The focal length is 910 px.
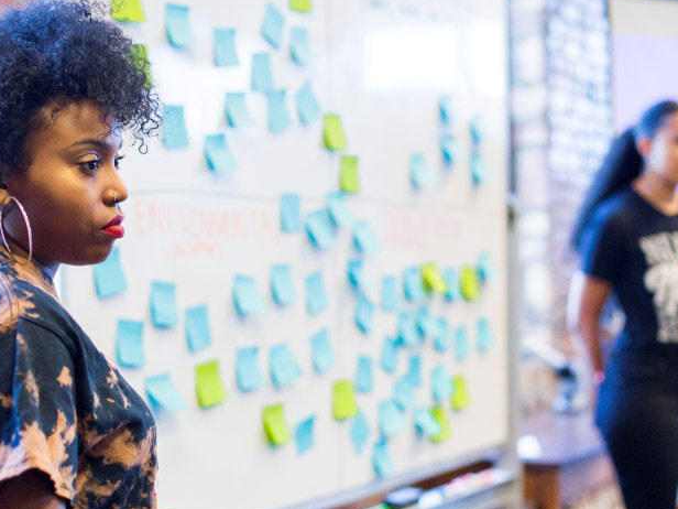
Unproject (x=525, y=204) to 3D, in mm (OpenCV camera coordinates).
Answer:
(732, -197, 3633)

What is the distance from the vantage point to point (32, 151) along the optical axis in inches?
33.6

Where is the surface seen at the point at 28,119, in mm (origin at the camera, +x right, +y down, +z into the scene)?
(-293, -127, 852)

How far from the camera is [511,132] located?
144 inches

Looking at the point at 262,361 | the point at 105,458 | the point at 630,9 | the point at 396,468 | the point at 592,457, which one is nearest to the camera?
the point at 105,458

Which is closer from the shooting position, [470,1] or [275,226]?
[275,226]

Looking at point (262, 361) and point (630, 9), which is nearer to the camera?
point (262, 361)

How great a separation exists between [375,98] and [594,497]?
257 cm

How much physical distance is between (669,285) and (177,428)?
1264mm

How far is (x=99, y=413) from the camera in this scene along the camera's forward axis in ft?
2.73

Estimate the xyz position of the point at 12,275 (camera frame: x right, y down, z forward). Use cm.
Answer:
(-29, 2, 81)

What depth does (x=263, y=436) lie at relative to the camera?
5.64ft

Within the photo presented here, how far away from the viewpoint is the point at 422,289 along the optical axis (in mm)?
2154

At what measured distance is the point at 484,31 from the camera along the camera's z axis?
7.78 ft

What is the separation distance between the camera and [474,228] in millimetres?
2350

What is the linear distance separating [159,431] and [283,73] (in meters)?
0.72

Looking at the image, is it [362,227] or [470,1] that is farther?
[470,1]

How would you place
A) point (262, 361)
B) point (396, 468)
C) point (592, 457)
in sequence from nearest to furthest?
point (262, 361), point (396, 468), point (592, 457)

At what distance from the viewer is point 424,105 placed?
216cm

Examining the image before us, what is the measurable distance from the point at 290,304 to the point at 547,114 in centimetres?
213

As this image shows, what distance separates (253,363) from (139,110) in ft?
2.59

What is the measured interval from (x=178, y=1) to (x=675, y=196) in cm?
139

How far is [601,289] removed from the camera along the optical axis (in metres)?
2.28
